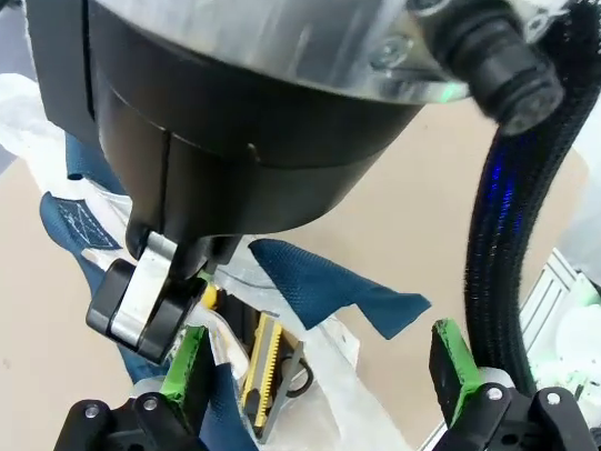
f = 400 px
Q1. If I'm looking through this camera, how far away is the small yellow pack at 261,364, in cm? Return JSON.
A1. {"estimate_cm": 38.4}

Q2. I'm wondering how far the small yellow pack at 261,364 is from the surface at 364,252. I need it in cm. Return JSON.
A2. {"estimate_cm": 17.3}

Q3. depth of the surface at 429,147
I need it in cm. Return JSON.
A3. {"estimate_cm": 51.6}

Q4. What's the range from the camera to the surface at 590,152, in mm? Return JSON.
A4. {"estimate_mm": 1047}

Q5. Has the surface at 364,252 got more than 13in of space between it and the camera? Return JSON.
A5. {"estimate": true}

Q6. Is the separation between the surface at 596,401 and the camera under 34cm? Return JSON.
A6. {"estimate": false}

